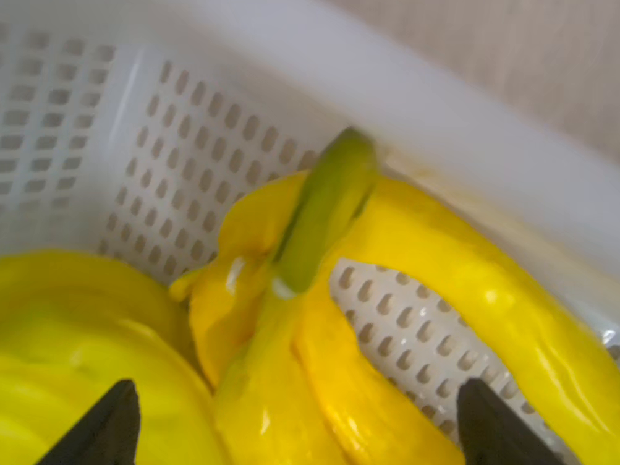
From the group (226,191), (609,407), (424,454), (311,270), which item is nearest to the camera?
(311,270)

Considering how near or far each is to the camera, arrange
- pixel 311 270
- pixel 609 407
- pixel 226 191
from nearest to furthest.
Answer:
pixel 311 270 < pixel 609 407 < pixel 226 191

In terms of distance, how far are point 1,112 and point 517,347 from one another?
211 mm

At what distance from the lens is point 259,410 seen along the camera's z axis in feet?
0.466

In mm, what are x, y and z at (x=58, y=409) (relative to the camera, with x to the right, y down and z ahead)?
(-101, 64, 174)

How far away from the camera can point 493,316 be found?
14.9 centimetres

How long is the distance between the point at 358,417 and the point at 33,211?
17.2 cm

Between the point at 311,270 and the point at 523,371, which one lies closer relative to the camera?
the point at 311,270

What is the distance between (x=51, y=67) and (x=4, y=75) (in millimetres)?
18

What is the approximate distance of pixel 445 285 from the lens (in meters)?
0.149

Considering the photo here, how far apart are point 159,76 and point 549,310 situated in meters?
0.189

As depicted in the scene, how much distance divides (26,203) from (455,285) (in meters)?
0.192

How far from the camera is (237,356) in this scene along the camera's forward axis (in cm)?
14.6

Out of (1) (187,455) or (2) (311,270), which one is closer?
(2) (311,270)

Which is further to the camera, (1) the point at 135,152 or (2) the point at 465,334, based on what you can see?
(1) the point at 135,152

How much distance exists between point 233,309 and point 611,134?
0.485 feet

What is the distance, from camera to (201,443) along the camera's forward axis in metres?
0.164

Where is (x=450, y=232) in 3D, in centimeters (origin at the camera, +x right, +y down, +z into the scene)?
(4.8, -0.1, 14.5)

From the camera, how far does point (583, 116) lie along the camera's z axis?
0.492 ft

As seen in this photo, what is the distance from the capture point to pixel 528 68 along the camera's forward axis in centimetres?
15.0

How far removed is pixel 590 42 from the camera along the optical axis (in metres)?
0.142

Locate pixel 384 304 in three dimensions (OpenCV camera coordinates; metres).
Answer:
(0.033, 0.029, 0.195)

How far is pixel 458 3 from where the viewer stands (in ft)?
0.489
